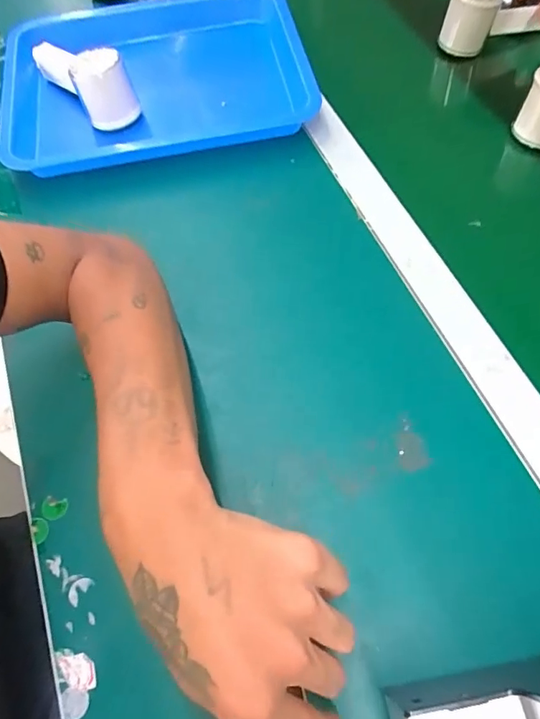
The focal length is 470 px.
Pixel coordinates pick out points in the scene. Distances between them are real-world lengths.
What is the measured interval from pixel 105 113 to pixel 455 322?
1.409 feet

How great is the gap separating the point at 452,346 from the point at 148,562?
29.0 centimetres

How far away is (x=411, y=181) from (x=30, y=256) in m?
1.37

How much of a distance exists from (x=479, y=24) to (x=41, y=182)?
0.53 metres

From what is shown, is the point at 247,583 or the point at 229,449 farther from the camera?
the point at 229,449

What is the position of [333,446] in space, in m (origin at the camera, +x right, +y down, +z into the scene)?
(0.048, 0.067, 0.354)

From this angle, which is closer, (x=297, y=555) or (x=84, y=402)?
(x=297, y=555)

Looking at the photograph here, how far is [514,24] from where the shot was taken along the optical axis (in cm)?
59.2

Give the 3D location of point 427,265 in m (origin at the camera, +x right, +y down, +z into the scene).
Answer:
(0.144, -0.084, 0.437)

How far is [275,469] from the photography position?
0.35 m

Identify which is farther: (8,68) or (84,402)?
(8,68)

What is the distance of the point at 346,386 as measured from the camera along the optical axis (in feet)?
1.23

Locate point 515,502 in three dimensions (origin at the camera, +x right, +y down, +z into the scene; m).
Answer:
(0.176, 0.104, 0.333)

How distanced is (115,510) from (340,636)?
0.13 m

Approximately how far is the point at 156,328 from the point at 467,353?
0.25m

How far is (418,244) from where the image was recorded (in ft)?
1.48

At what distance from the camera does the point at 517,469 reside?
1.121ft

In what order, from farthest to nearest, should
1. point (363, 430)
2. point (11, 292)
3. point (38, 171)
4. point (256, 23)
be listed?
point (256, 23) > point (38, 171) > point (363, 430) > point (11, 292)

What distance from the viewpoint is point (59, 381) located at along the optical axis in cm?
39.5

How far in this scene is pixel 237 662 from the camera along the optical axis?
0.20 m

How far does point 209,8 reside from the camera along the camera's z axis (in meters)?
0.63

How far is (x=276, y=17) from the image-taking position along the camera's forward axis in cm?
60.5

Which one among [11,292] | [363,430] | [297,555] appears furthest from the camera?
[363,430]
